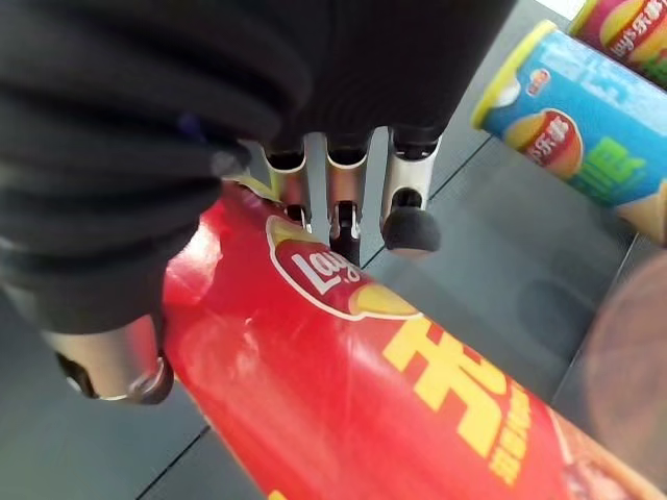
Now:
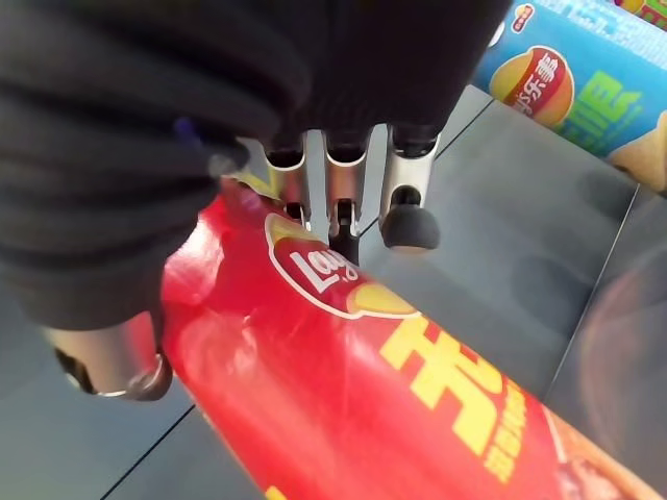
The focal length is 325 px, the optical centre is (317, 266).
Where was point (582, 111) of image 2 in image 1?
[589, 170]
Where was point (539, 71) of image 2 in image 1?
[550, 131]
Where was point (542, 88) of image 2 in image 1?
[552, 145]
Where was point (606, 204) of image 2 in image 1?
[613, 227]
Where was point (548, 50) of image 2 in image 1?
[560, 114]
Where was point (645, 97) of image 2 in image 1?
[649, 165]
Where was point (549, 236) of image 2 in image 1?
[555, 260]
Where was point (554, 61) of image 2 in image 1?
[565, 124]
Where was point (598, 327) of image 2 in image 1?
[596, 357]
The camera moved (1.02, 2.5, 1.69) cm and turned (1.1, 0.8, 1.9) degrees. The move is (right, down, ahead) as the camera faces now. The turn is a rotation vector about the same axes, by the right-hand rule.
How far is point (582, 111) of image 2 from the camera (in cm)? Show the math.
In image 1: (589, 170)
Lens distortion: small
Corrected for the turn = (589, 170) rotated by (-1.1, -0.8, -1.9) degrees = (577, 169)
Shift in y = 169 - 111 = 58 px
Pixels from centre = 169 - 266 = -97 px
Depth = (focal length * move down - pixels from centre * move ahead) / shift = (325 * 2.5 - (-97) * 1.69) / 58 = (812.5 - (-163.93)) / 58 = 976.43 / 58 = 16.8 cm
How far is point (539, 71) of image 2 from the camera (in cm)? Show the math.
In image 1: (550, 131)
Lens distortion: small
Corrected for the turn = (550, 131) rotated by (-1.1, -0.8, -1.9) degrees = (537, 132)
Shift in y = 132 - 71 = 61 px
Pixels from centre = 132 - 266 = -134 px
Depth = (focal length * move down - pixels from centre * move ahead) / shift = (325 * 2.5 - (-134) * 1.69) / 61 = (812.5 - (-226.46)) / 61 = 1038.96 / 61 = 17.0 cm
